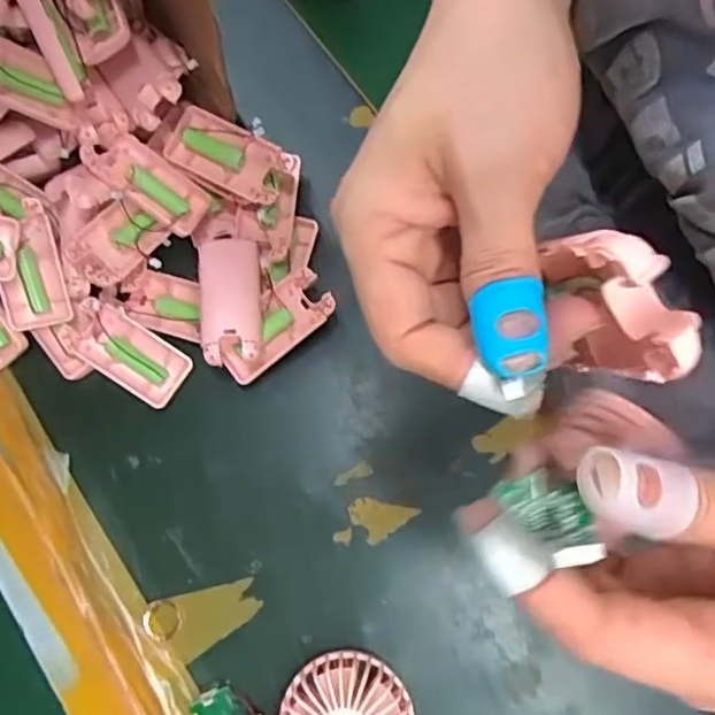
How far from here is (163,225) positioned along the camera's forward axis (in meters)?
0.50

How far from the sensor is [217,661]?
467 mm

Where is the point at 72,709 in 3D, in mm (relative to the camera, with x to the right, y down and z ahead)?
(-188, 233, 438)

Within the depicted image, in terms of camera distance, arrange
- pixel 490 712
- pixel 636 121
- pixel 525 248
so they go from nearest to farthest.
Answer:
pixel 525 248 < pixel 636 121 < pixel 490 712

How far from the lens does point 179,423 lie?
1.648ft

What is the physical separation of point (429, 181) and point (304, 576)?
1.202 feet

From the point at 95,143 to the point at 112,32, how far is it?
78mm

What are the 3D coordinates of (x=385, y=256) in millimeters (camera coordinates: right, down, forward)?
(8, -28, 186)

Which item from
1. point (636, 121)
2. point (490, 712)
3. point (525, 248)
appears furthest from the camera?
point (490, 712)

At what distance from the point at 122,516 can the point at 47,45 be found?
32.7 cm

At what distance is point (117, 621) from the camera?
465 millimetres

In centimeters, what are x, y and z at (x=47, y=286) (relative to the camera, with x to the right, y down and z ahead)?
(-23.9, -5.5, 51.1)

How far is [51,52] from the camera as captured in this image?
1.391 feet

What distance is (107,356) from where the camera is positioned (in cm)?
50.4

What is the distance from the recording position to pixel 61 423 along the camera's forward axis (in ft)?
1.70

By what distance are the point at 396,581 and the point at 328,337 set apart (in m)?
0.19

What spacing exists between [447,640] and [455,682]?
0.03m

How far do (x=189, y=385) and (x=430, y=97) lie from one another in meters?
0.37

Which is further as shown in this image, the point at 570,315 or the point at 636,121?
the point at 636,121

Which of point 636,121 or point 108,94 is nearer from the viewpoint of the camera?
point 636,121

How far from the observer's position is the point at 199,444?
49.7cm

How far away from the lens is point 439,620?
1.541 feet

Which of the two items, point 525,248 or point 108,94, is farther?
point 108,94
